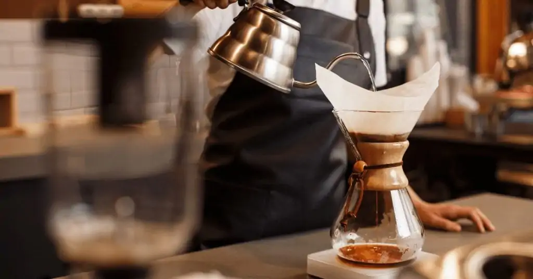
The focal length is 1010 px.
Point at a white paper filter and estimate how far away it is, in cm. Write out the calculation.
Pixel: (379, 103)
Opposite edges: (328, 99), (427, 103)
Size in the image = √((427 − 328)² + (103 − 99)²) = 99 px
Actual size ≈ 14.2 cm
Depth = focal length × actual size / size in the image = 1010 × 14.2 / 99 = 144.9 cm
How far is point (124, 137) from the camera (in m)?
1.11
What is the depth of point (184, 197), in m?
1.19
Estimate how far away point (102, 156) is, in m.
1.10
